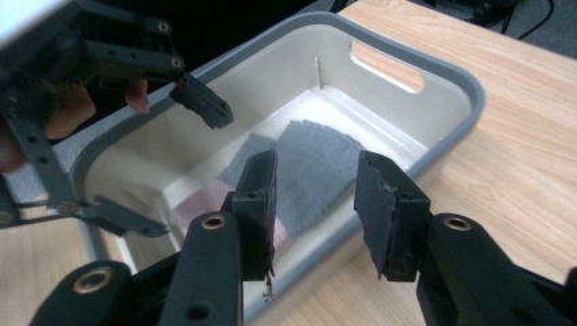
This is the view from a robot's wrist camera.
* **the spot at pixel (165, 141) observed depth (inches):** 10.9
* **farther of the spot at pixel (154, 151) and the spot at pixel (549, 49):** spot at pixel (549, 49)
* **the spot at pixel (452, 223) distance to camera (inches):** 2.7
